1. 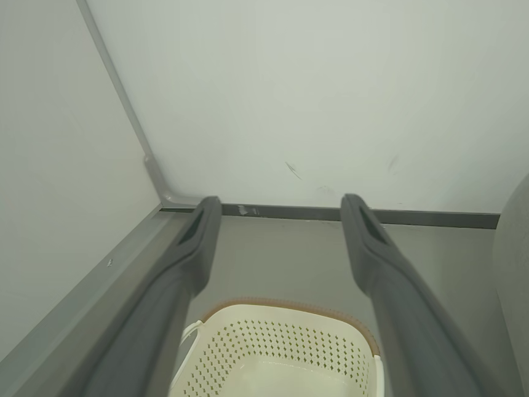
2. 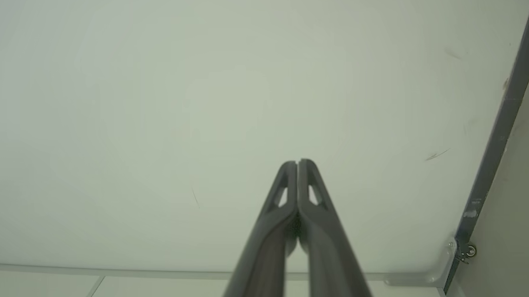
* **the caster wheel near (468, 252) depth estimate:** 85.3 cm
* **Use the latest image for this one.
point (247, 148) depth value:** 81.0 cm
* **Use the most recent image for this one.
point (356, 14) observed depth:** 63.3 cm
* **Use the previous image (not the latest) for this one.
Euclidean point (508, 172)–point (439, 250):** 23.4 cm
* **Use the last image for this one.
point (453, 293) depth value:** 91.1 cm
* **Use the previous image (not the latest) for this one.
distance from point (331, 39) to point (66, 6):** 69.8 cm
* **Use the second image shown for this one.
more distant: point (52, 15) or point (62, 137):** Point (62, 137)
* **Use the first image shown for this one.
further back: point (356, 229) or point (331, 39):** Point (331, 39)
